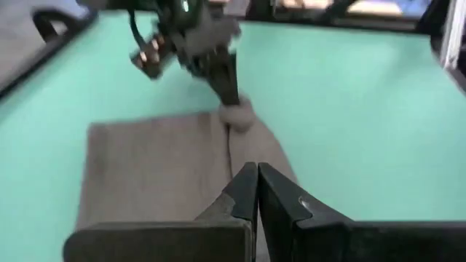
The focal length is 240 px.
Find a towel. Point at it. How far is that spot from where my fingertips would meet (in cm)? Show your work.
Where the fingertips would meet: pixel (256, 174), depth ≈ 11.0 cm
Towel: pixel (152, 167), depth ≈ 27.6 cm
Ahead = object depth − fingertip depth = 27.6 − 11.0 = 16.6 cm
Right of the fingertips ≈ -10.7 cm
Down from the fingertips ≈ 2.1 cm
Distance = √(ahead² + right² + down²) = √(16.6² + (-10.7)² + 2.1²) = 19.9 cm
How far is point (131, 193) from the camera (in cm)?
25.5
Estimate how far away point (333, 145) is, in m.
0.305
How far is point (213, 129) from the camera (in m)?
0.312
